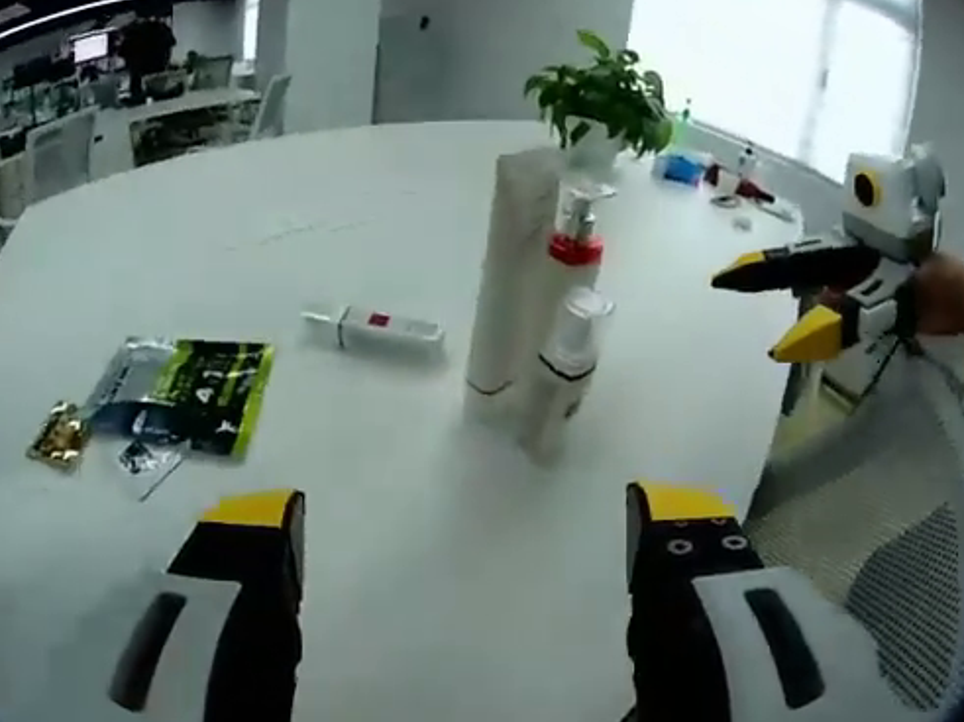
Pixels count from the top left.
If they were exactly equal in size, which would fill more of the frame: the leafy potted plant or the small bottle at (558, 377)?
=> the small bottle
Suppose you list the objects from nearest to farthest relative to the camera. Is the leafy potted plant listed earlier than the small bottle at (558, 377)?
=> no
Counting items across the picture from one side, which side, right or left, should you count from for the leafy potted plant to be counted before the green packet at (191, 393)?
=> right
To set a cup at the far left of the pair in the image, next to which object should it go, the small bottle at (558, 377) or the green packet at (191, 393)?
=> the green packet
